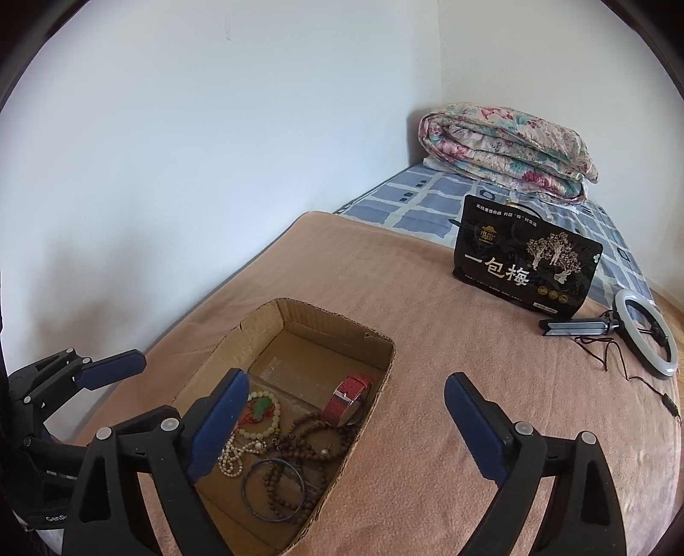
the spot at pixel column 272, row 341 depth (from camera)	33.8 centimetres
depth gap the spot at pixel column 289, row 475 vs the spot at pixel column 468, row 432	13.0 centimetres
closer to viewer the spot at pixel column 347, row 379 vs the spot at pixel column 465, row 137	the spot at pixel column 347, row 379
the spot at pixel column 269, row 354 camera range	32.2 centimetres
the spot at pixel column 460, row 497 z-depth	18.6 centimetres
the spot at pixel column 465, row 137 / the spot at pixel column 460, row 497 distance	104.0 centimetres
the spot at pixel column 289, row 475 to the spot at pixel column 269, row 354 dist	15.6 centimetres
